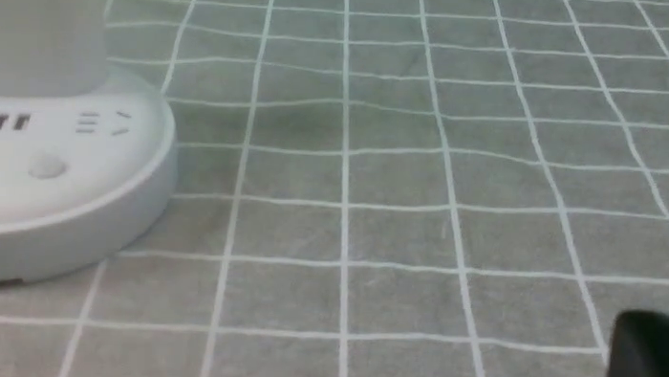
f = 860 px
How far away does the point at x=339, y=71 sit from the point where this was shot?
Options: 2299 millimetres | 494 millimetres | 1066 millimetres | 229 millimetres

494 millimetres

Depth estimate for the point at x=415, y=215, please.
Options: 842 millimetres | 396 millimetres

396 millimetres

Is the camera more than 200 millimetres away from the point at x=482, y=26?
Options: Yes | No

Yes

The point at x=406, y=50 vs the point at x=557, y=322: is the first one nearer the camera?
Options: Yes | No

No

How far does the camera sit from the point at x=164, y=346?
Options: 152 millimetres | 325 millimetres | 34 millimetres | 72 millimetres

325 millimetres

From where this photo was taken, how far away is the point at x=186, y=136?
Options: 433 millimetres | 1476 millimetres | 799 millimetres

433 millimetres

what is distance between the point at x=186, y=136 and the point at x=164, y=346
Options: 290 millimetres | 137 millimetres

137 millimetres

